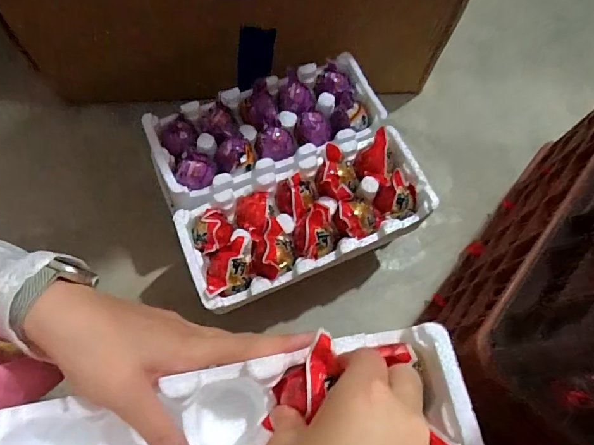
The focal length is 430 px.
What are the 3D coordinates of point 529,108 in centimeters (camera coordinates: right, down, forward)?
(39.1, -19.3, 75.1)

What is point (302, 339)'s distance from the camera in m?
0.28

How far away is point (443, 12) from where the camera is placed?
589 millimetres

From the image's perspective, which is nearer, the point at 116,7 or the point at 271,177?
the point at 271,177

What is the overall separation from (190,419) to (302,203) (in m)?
0.28

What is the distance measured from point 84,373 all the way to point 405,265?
0.48m

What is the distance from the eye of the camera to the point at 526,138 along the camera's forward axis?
0.74m

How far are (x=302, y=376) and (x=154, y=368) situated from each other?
92 mm

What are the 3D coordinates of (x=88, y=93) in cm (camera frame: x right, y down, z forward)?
(-34.6, -21.5, 69.0)

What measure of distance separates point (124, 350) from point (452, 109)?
0.67 m

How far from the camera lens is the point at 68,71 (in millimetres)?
663

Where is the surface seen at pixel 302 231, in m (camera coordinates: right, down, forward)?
(0.006, 0.010, 0.484)

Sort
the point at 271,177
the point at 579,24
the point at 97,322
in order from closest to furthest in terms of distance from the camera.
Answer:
the point at 97,322 < the point at 271,177 < the point at 579,24

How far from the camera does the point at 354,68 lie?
1.846 feet

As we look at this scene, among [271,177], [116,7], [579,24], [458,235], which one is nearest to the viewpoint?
[271,177]

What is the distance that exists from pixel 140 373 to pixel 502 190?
2.053ft

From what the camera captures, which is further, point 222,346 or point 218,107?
point 218,107

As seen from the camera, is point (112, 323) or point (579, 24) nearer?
point (112, 323)

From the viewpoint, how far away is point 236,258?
465 millimetres

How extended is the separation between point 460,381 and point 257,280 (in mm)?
245

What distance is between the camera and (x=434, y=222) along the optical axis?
0.66 meters

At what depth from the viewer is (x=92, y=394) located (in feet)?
0.80

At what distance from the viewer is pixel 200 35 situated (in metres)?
0.62
